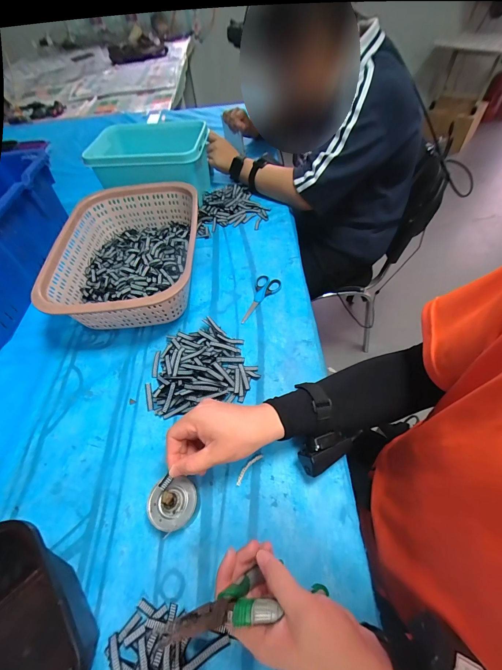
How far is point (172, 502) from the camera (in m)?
0.339
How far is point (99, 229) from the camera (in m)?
0.528
